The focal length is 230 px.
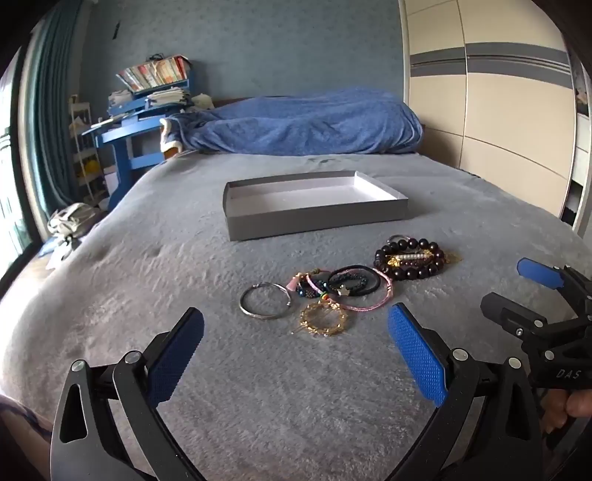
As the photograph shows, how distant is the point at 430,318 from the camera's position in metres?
0.17

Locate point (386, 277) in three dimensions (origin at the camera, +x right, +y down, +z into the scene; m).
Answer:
(0.092, 0.033, 0.220)

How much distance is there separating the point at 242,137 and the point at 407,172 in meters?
0.76

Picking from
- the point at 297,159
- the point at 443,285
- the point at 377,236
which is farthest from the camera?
the point at 297,159

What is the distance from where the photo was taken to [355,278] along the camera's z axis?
0.23 m

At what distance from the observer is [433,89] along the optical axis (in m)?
1.30

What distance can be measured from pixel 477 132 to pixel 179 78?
84.63 inches

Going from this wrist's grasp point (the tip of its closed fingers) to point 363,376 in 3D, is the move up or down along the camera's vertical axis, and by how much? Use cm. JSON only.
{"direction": "down", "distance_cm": 5.5}

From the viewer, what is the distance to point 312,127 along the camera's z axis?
101.8 centimetres

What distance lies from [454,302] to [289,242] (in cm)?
21.1

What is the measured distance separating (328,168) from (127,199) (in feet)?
1.94

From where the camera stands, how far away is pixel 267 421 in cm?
10.8

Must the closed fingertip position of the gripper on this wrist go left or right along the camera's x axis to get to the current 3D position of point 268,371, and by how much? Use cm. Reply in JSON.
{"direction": "left", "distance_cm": 2.0}

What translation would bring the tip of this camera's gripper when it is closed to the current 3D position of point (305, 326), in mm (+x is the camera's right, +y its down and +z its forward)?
(8, 32, 48)

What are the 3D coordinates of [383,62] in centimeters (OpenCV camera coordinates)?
(80.0, -167.7, 148.3)

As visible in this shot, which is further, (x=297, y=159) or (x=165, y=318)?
(x=297, y=159)

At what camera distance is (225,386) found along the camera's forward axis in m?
0.13

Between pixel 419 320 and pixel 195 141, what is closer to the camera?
pixel 419 320

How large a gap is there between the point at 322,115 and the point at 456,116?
1072 mm

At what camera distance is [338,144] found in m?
1.02

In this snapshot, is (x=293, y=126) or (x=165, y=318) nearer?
(x=165, y=318)

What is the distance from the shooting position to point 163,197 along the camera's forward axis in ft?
1.54

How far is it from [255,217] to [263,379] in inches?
7.84

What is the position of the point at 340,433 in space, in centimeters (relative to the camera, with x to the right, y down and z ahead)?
(2.6, 11.0, 9.8)

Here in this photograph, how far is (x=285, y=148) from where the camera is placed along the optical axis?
1.02 m

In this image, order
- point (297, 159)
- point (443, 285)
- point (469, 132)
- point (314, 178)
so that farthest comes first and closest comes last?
point (469, 132)
point (297, 159)
point (314, 178)
point (443, 285)

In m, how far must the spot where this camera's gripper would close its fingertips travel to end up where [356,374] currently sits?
0.07
